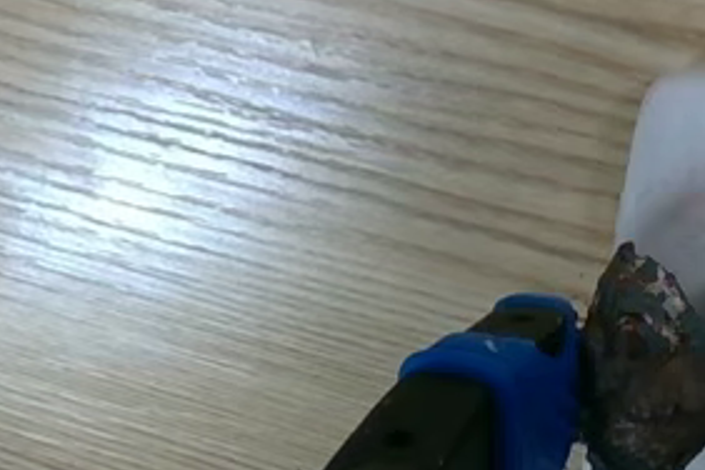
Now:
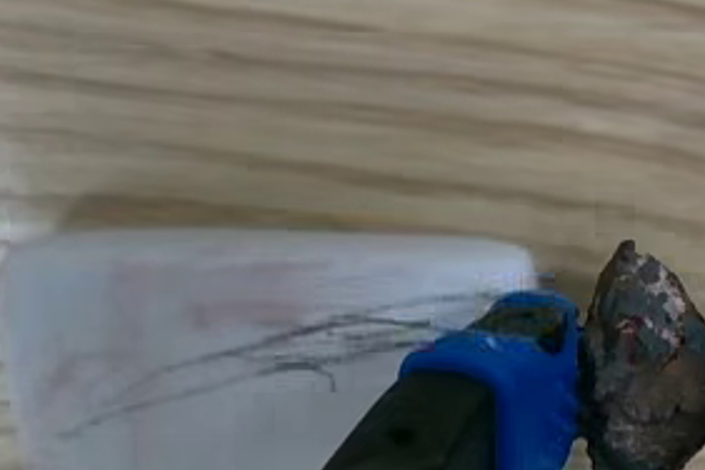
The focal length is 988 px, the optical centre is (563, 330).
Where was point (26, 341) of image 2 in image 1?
[656, 170]
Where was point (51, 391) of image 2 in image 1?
[669, 226]
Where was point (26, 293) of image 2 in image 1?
[675, 123]
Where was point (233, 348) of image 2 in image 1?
out of view
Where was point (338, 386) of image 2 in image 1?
out of view
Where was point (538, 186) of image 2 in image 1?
out of view
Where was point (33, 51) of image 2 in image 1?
out of view
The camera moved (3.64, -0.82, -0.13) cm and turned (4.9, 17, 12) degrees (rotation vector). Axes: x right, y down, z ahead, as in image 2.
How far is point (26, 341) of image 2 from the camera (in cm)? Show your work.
In image 1: (656, 170)
Lens distortion: small
Corrected for the turn = (656, 170) rotated by (-4.9, -17, -12) degrees = (335, 268)
Parallax in x = 335 - 26 = 309 px
Pixels from centre = 335 - 563 = -228 px
Depth = (focal length * move right - pixels from centre * move ahead) / parallax = (988 * 3.64 - (-228) * (-0.13)) / 309 = (3596.32 - 29.64) / 309 = 3566.68 / 309 = 11.5 cm
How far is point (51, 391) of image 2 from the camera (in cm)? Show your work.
In image 1: (669, 226)
Lens distortion: small
Corrected for the turn = (669, 226) rotated by (-4.9, -17, -12) degrees = (360, 321)
Parallax in x = 360 - 51 = 309 px
Pixels from centre = 360 - 563 = -203 px
Depth = (focal length * move right - pixels from centre * move ahead) / parallax = (988 * 3.64 - (-203) * (-0.13)) / 309 = (3596.32 - 26.39) / 309 = 3569.93 / 309 = 11.6 cm
